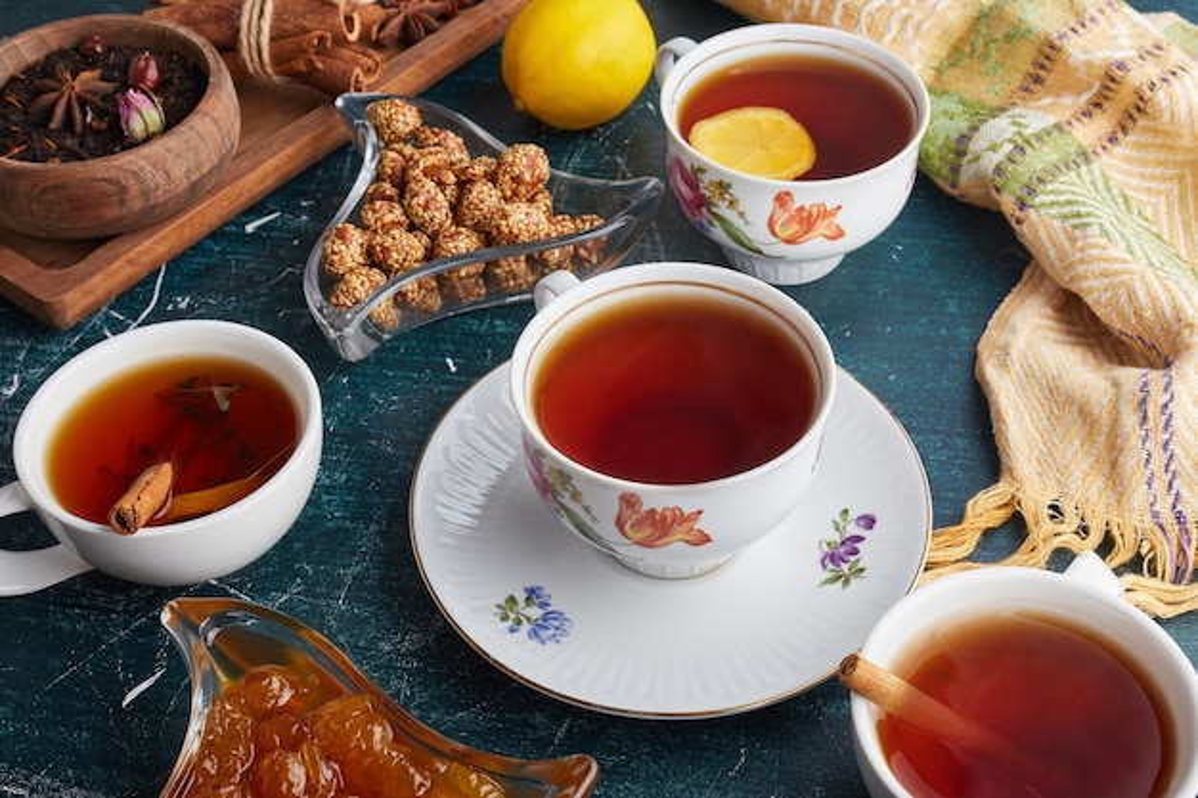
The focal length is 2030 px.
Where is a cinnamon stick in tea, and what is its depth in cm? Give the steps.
Location: (944, 722)
Opposite edges: (841, 665), (1066, 793)
Size in pixels = √((1066 - 841)² + (793 - 665)²) = 259 px
Real size ≈ 6.5 cm
Depth = focal length · real size / size in pixels = 2030 · 6.5 / 259 = 50.9 cm
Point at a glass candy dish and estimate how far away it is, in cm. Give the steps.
Location: (565, 192)
Opposite edges: (305, 268), (661, 188)
Size in pixels = √((661 - 305)² + (268 - 188)²) = 365 px
Real size ≈ 12.5 cm
Depth = focal length · real size / size in pixels = 2030 · 12.5 / 365 = 69.5 cm
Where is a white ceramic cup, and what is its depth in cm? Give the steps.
Location: (710, 500)
Opposite edges: (592, 278), (733, 554)
Size in pixels = √((733 - 592)² + (554 - 278)²) = 310 px
Real size ≈ 8.4 cm
Depth = focal length · real size / size in pixels = 2030 · 8.4 / 310 = 55.0 cm
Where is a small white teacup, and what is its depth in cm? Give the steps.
Location: (672, 412)
Opposite edges: (511, 358), (818, 458)
Size in pixels = √((818 - 511)² + (458 - 358)²) = 323 px
Real size ≈ 9.1 cm
Depth = focal length · real size / size in pixels = 2030 · 9.1 / 323 = 57.2 cm
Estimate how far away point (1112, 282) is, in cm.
65.0
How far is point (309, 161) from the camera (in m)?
0.74
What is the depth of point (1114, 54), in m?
0.72
